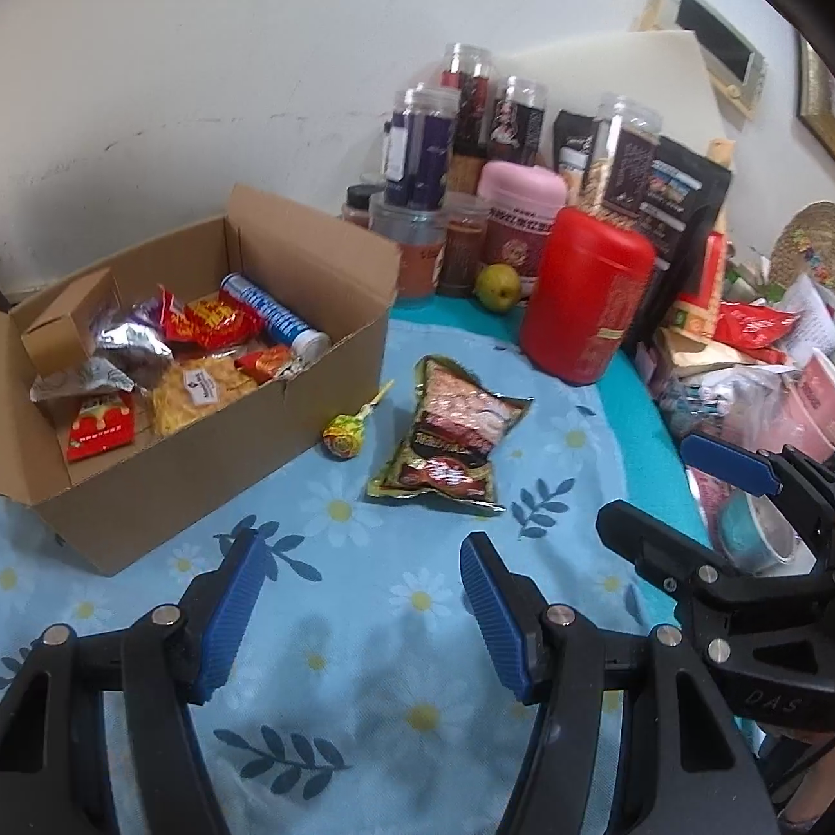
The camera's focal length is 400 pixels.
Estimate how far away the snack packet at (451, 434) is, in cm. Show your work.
Real size: about 8.0 cm
Edges: (437, 493), (467, 371)
Size in the image = sqrt((467 - 437)^2 + (493 - 371)^2) = 126 px
Depth = focal length * real size / size in the image = 400 * 8.0 / 126 = 25.4 cm
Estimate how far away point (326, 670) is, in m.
0.175
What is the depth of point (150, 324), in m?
0.265
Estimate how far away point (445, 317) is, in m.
0.398
